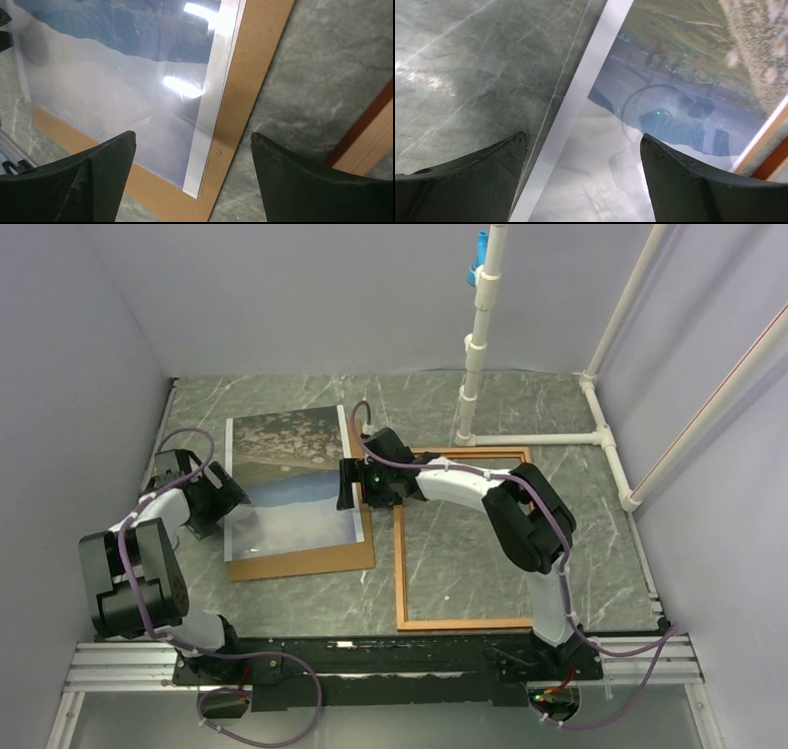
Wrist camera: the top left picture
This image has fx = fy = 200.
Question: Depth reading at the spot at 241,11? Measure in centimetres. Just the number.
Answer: 12.6

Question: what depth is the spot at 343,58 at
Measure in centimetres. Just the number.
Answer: 11.3

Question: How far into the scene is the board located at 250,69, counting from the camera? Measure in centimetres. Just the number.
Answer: 13.5

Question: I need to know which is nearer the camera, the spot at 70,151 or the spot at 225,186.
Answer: spot at 225,186

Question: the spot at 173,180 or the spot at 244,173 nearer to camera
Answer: spot at 244,173

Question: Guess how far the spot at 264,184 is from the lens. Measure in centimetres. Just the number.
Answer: 11.6

